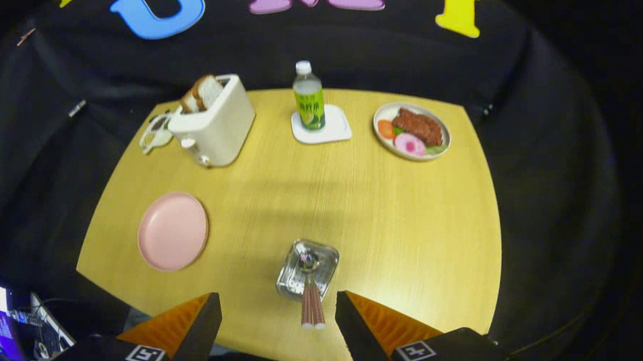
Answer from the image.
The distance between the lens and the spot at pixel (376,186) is 47.8 centimetres.
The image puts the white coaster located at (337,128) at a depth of 56.9 centimetres.
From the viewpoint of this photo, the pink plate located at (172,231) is 45.2 centimetres away.
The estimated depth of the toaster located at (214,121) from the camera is 42.9 centimetres.
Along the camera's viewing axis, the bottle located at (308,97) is 45.9 centimetres out.
